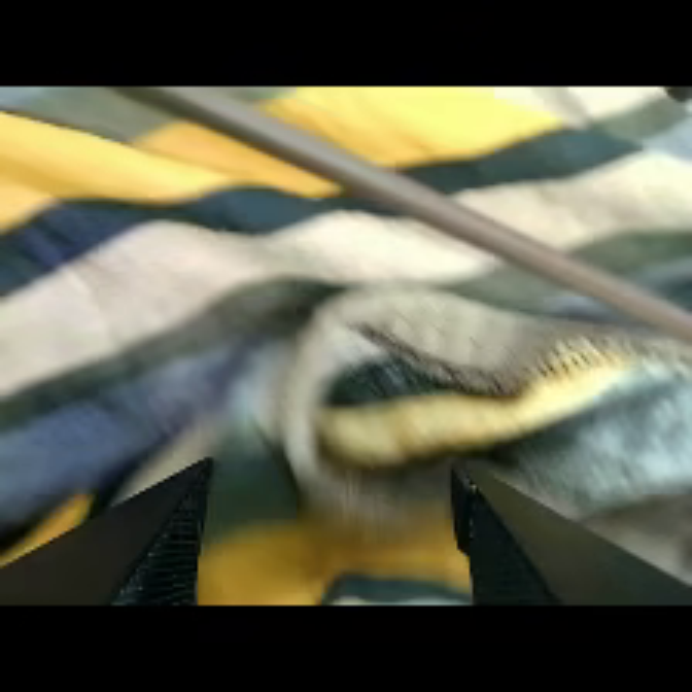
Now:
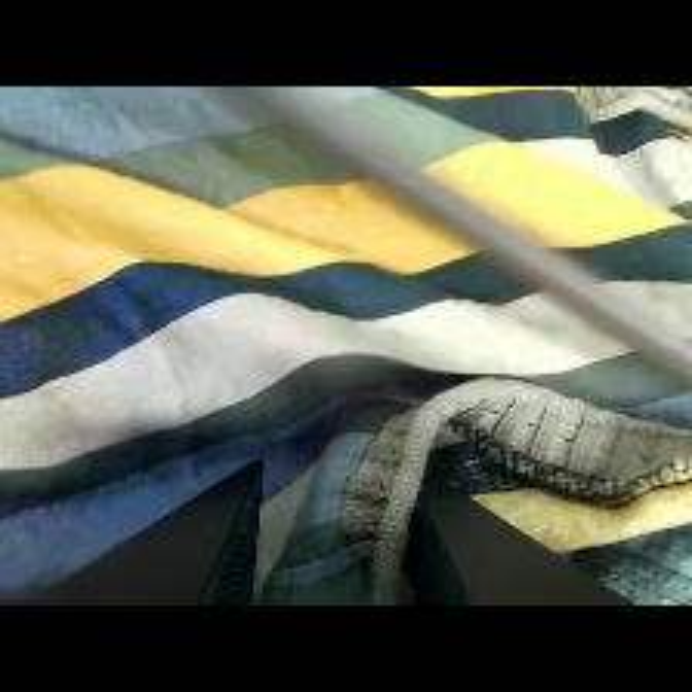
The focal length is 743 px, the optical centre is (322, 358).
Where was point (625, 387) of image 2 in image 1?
[523, 288]
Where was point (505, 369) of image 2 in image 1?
[409, 277]
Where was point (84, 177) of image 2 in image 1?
[3, 128]
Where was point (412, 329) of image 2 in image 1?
[318, 246]
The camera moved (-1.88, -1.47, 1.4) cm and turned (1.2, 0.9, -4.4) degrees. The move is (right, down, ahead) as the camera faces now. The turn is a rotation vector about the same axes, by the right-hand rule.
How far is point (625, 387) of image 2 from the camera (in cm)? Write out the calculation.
Same point in image 1: (523, 288)
Lens distortion: small
With the camera's turn undone = (523, 288) rotated by (-1.2, -0.9, 4.4) degrees = (514, 319)
Disparity in x = 514 - 625 = -111 px
Pixels from centre = 514 - 322 = 192 px
Depth = (focal length × move right - pixels from centre × move ahead) / disparity = (743 × (-1.88) - 192 × 1.4) / (-111) = (-1396.84 - 268.8) / (-111) = -1665.64 / (-111) = 15.0 cm
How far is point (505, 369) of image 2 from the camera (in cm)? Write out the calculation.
Same point in image 1: (409, 277)
Lens distortion: small
With the camera's turn undone = (409, 277) rotated by (-1.2, -0.9, 4.4) degrees = (402, 299)
Disparity in x = 402 - 505 = -103 px
Pixels from centre = 402 - 322 = 80 px
Depth = (focal length × move right - pixels from centre × move ahead) / disparity = (743 × (-1.88) - 80 × 1.4) / (-103) = (-1396.84 - 112) / (-103) = -1508.84 / (-103) = 14.6 cm
